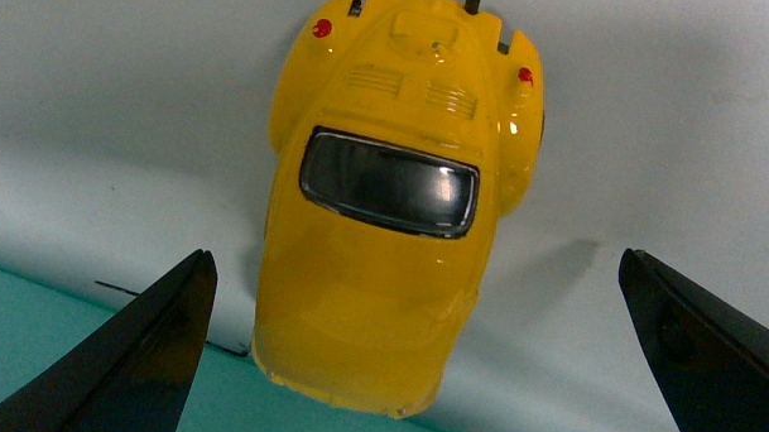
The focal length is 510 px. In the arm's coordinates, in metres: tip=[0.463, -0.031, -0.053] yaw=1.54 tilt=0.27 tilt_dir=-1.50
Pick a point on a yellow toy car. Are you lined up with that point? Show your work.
Yellow toy car: pixel (384, 217)
Going straight down, the gripper lands at: (408, 253)
Error right in the image ≈ -0.002 m
Error up in the image ≈ 0.024 m
Image right, in the arm's axes = (cos(yaw), sin(yaw)) = (cos(1.54), sin(1.54)) = (0.031, 1.000)
Image up, in the arm's axes = (-sin(yaw), cos(yaw)) = (-1.000, 0.031)
Move = error right * image right + error up * image up = -0.002 * (0.031, 1.000) + 0.024 * (-1.000, 0.031) = (-0.024, -0.001) m
Target = tip + move = (0.463, -0.031) + (-0.024, -0.001) = (0.439, -0.032) m
Length of the move = sqrt((-0.024)^2 + (-0.001)^2) = 0.024 m
Lined up (within 0.02 m)? 0.024 >= 0.02, so no
